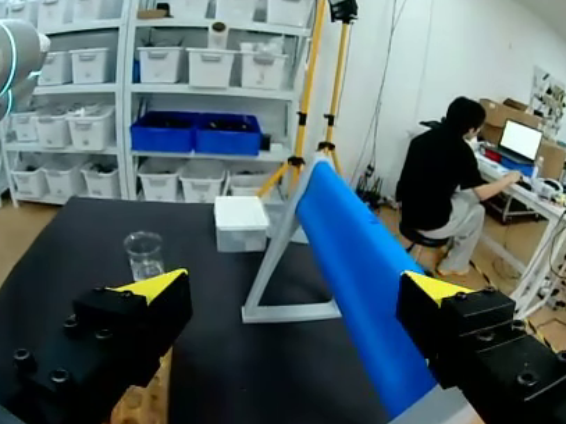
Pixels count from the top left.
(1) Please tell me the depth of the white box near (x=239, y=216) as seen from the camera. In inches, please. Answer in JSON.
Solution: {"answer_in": 23.1}
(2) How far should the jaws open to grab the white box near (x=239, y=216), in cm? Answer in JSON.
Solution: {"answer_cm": 10.1}
